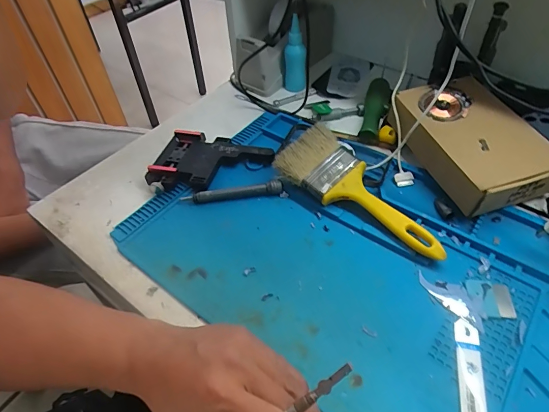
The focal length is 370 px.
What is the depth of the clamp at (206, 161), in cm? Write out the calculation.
Opposite edges: (162, 151), (269, 163)
Real size across the line of sight ~ 14.7 cm
Size in the image = sqrt((269 - 162)**2 + (163 - 151)**2) = 108 px
Depth = focal length * real size / size in the image = 370 * 14.7 / 108 = 50.4 cm
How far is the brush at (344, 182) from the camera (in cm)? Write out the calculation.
Opposite edges: (305, 130), (443, 260)
Real size across the line of sight ~ 22.2 cm
Size in the image = sqrt((443 - 305)**2 + (260 - 130)**2) = 190 px
Depth = focal length * real size / size in the image = 370 * 22.2 / 190 = 43.2 cm
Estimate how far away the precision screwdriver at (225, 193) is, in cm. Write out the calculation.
Opposite edges: (180, 200), (282, 183)
Real size across the line of sight ~ 13.3 cm
Size in the image = sqrt((282 - 180)**2 + (200 - 183)**2) = 103 px
Depth = focal length * real size / size in the image = 370 * 13.3 / 103 = 47.8 cm
